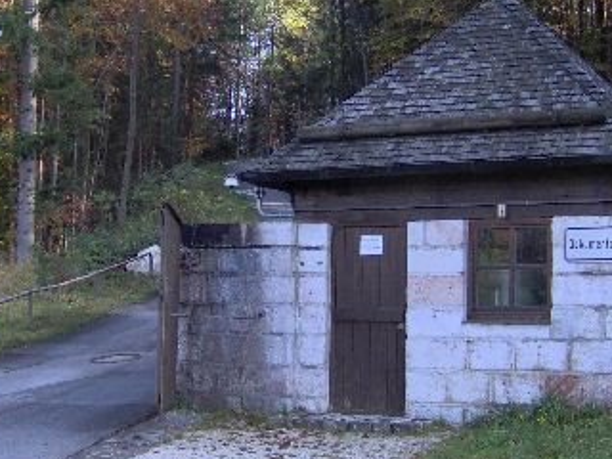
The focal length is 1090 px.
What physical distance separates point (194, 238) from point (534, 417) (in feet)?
13.6

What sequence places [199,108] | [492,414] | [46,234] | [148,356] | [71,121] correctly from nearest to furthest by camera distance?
[492,414] → [148,356] → [71,121] → [46,234] → [199,108]

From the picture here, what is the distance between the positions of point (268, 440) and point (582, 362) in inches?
125

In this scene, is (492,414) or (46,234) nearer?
(492,414)

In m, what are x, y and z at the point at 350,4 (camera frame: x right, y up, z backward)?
(1.82, 9.14, -44.24)

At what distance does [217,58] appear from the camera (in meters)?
45.6

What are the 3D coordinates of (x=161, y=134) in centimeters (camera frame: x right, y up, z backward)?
(-550, 361, -4116)

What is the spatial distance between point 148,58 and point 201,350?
27758 mm

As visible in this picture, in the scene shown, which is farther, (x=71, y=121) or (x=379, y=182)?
(x=71, y=121)

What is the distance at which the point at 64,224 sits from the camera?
31.0 metres

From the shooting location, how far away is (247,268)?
473 inches

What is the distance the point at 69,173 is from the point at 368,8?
1438cm

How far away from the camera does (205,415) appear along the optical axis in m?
11.9

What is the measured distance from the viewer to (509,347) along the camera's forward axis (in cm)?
1110

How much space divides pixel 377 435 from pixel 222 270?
2.48 metres

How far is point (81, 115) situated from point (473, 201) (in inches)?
627

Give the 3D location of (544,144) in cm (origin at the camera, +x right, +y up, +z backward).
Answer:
(243, 87, -1127)

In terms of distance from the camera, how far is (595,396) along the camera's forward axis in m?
10.8

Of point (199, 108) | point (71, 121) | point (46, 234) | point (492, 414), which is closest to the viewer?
point (492, 414)

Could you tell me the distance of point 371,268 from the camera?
1182 centimetres

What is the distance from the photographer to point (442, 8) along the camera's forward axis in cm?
2883

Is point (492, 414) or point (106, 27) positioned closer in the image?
point (492, 414)

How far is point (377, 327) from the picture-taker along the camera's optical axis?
1174 centimetres
